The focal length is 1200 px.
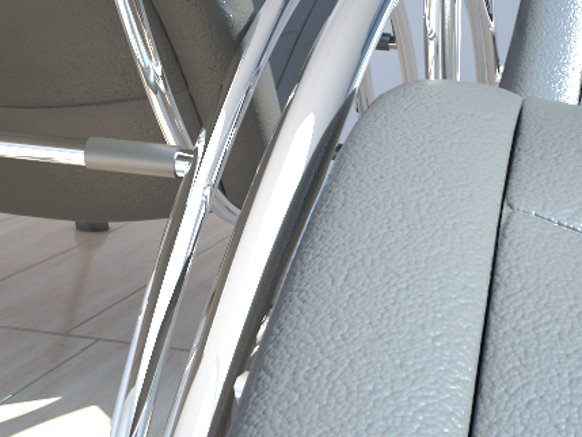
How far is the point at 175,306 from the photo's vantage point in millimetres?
1063

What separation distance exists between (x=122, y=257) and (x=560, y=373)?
2.23m

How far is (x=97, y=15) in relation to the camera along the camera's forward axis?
1.26m

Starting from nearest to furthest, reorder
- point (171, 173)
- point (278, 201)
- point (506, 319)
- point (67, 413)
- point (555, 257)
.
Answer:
1. point (506, 319)
2. point (555, 257)
3. point (278, 201)
4. point (171, 173)
5. point (67, 413)

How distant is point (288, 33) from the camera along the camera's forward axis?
1898mm

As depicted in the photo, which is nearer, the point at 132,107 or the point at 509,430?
the point at 509,430

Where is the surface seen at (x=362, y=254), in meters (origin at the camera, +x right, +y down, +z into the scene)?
(0.03, 0.01, 0.44)

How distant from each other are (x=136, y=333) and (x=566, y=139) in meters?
0.59

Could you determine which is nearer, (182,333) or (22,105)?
(22,105)

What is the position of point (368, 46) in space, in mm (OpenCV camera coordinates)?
(44, -97, 680)

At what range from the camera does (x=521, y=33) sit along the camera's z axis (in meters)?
1.30

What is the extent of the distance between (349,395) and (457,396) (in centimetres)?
3

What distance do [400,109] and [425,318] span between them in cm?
18

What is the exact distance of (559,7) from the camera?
4.24 ft

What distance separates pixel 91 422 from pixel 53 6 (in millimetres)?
624

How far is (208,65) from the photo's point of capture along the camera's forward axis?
4.32ft

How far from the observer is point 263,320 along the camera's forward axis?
54 centimetres

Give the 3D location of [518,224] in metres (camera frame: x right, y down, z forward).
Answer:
(0.09, 0.00, 0.46)

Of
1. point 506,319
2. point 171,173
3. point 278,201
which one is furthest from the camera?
point 171,173

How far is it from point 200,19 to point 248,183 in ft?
1.06

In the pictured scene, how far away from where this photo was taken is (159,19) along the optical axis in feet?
4.18

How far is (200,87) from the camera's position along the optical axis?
136 centimetres

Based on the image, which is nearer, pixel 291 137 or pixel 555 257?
pixel 555 257
